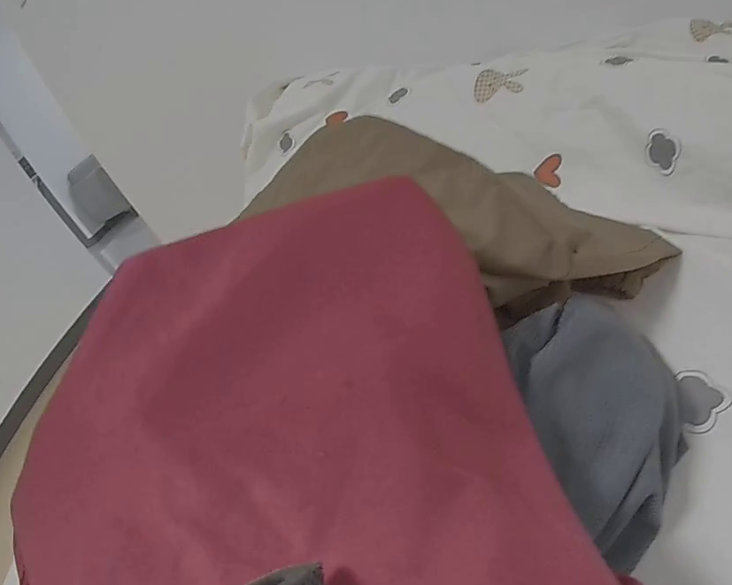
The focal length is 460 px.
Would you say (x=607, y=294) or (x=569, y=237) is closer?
(x=569, y=237)

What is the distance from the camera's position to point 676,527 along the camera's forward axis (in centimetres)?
18.2

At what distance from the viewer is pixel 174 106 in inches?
52.96

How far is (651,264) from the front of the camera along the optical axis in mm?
297

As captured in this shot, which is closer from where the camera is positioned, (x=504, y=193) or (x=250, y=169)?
(x=504, y=193)

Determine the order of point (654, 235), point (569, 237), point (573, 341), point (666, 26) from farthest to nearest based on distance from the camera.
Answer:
point (666, 26)
point (654, 235)
point (569, 237)
point (573, 341)

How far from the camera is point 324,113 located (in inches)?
32.26

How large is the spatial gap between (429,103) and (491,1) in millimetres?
283

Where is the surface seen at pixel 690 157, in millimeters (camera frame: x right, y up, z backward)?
(292, 138, -352)

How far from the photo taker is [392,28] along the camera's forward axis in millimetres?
868

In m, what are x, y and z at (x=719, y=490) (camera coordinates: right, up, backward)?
(0.182, -0.107, -0.180)

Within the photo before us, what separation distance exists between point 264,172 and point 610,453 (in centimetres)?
79.9

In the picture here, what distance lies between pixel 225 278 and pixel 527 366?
0.130 meters

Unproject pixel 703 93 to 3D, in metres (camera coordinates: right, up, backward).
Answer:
(0.318, 0.216, -0.361)

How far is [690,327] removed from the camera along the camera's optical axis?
0.875ft

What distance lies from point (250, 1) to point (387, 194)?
1.034m

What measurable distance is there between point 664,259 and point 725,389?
139 millimetres

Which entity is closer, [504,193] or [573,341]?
[573,341]

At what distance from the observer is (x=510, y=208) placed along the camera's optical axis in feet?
0.811

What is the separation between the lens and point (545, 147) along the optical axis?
1.657 ft

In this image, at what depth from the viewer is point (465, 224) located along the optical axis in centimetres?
24.9

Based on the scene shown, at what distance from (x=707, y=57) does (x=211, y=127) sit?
48.80 inches

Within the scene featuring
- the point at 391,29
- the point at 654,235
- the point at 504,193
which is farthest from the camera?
the point at 391,29
